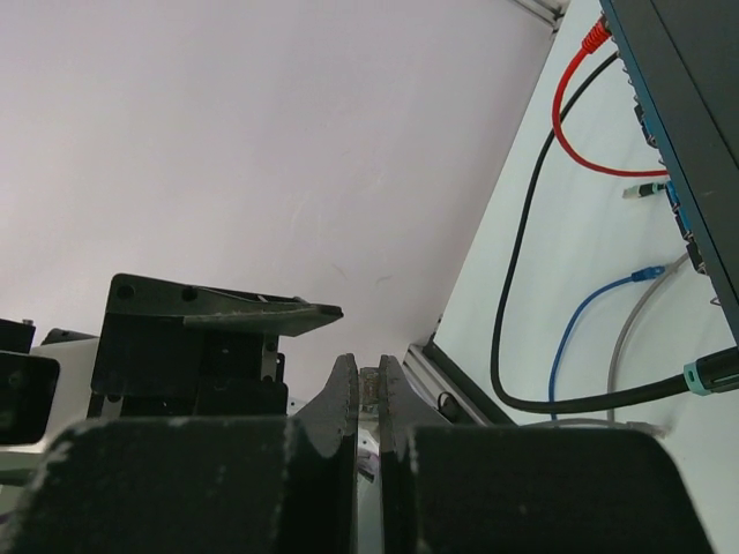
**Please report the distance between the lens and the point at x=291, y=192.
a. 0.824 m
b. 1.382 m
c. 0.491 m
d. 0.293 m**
a

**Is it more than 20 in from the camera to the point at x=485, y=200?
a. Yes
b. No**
a

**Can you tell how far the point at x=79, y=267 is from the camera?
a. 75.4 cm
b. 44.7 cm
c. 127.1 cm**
a

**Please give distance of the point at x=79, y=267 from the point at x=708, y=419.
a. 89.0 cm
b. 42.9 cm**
a

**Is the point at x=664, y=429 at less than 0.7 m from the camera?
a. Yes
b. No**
a

